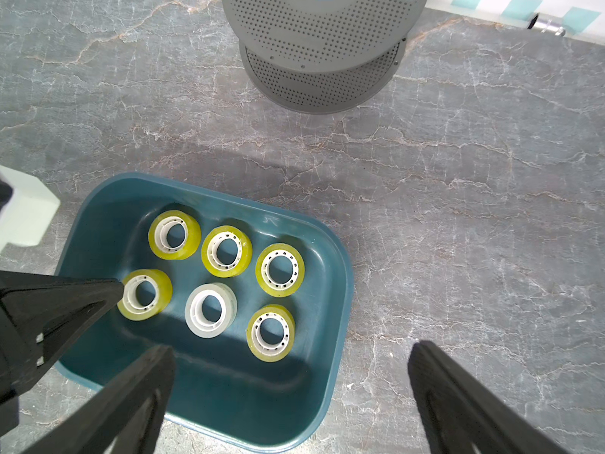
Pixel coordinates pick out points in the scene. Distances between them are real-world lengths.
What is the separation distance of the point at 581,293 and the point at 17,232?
43.1 centimetres

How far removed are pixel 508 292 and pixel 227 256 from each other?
10.94 inches

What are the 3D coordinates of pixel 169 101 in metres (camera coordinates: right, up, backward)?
(-0.163, 0.144, -0.300)

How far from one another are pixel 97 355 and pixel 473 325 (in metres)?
0.346

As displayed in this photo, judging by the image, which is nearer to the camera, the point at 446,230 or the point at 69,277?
the point at 69,277

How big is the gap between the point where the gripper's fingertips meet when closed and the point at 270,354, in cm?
15.5

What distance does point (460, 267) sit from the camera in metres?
0.258

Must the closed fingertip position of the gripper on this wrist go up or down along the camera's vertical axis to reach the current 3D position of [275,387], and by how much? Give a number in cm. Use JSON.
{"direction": "down", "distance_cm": 9.3}

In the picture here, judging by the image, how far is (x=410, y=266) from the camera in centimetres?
26.1

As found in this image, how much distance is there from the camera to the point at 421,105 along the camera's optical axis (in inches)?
11.15

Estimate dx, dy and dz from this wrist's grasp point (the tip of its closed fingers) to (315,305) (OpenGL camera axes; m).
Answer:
(0.016, -0.024, -0.158)

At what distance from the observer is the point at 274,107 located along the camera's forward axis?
11.49 inches

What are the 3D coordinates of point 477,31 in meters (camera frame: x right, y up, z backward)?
(0.198, 0.208, -0.292)

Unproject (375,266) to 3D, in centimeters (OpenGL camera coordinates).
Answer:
(7.3, -3.6, -26.2)

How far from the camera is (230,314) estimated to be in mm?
243

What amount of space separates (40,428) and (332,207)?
0.369 m

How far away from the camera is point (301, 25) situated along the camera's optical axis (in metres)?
0.228

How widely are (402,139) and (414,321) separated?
0.175 meters

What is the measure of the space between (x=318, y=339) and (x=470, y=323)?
145mm

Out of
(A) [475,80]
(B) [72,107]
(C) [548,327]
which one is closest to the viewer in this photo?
(C) [548,327]

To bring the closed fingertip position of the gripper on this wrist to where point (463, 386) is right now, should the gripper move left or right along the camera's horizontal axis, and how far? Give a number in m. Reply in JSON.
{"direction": "right", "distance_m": 0.048}

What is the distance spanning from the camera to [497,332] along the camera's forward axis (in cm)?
24.9

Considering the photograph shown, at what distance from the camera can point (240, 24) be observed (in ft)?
0.762

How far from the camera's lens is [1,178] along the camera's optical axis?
112 mm

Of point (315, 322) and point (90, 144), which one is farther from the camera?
point (90, 144)

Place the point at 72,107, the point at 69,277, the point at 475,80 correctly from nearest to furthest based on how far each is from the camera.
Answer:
the point at 69,277 → the point at 475,80 → the point at 72,107

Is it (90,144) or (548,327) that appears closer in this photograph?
(548,327)
